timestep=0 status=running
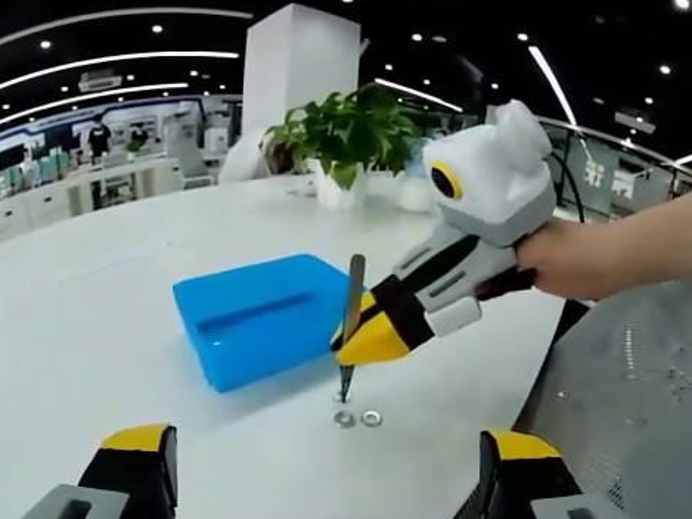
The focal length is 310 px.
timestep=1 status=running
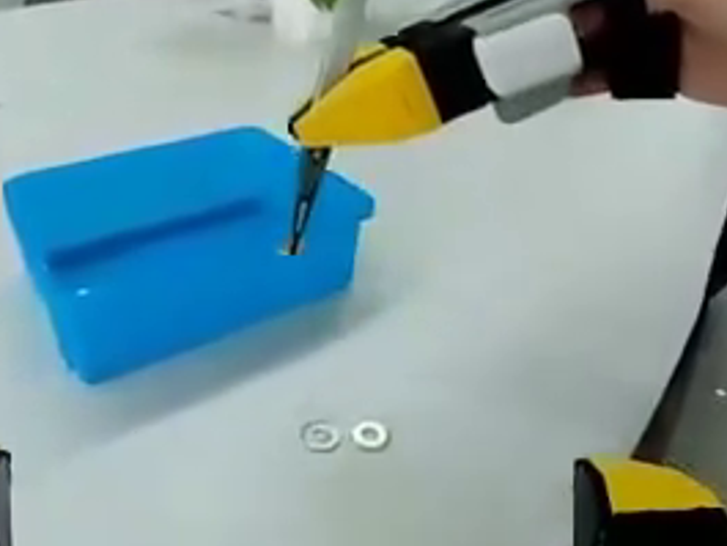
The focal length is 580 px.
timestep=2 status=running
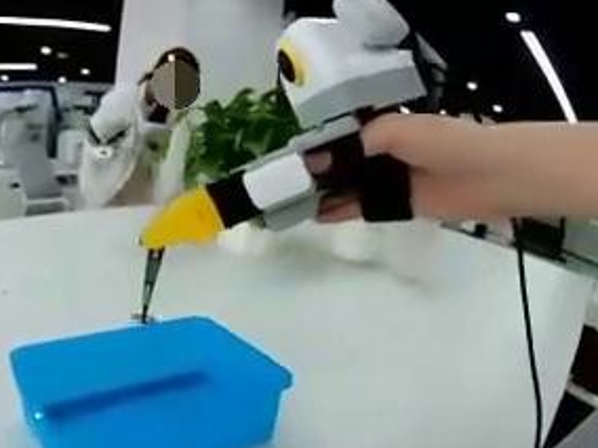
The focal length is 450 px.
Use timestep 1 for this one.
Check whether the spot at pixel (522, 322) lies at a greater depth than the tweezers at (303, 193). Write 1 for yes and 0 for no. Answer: 1
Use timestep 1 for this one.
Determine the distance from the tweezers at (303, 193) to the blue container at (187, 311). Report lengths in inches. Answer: 3.2 in
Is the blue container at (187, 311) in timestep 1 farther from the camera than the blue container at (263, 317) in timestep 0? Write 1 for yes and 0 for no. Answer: 0
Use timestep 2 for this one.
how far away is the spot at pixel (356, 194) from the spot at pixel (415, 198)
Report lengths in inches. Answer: 1.4 in
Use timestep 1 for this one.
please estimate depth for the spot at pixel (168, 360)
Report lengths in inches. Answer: 10.1 in
